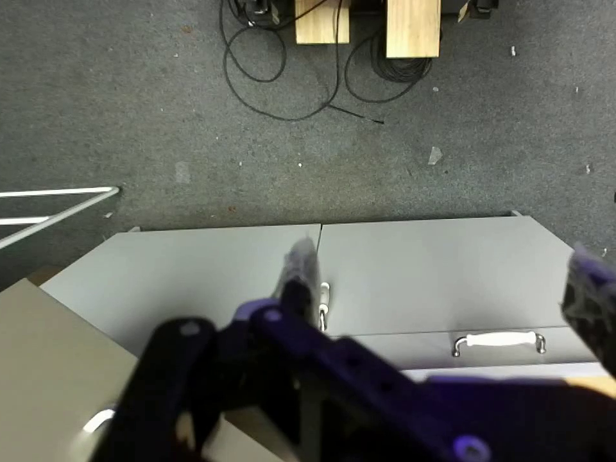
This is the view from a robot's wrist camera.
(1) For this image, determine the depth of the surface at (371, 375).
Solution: About 8.8 centimeters
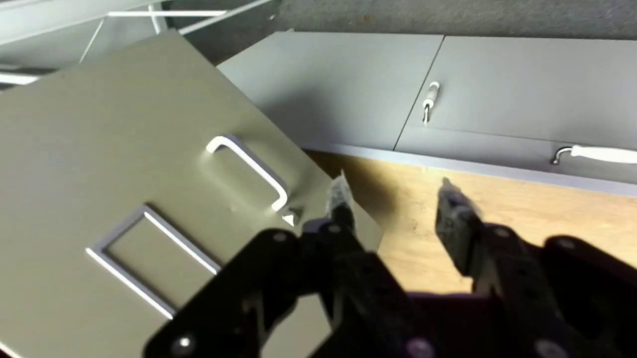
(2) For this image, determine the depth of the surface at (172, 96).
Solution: About 37.0 centimeters
